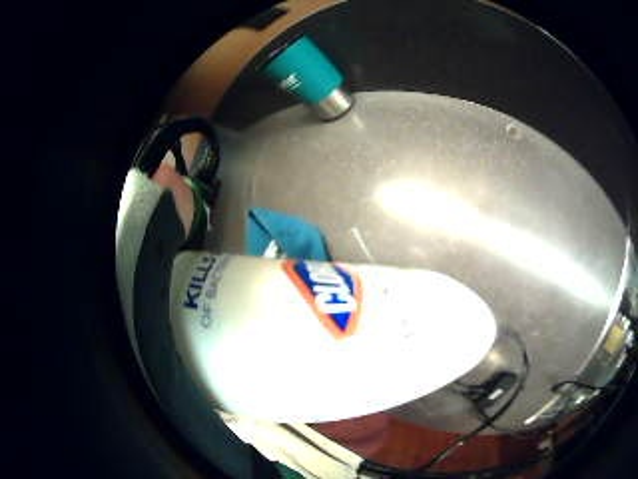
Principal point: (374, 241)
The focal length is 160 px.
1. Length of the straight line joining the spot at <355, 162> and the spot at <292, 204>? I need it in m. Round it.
0.15
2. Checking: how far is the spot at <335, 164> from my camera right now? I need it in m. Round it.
0.26
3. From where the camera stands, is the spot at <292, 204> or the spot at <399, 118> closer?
spot at <399, 118>
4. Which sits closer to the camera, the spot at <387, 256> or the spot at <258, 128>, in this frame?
spot at <387, 256>
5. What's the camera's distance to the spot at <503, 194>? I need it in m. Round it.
0.16
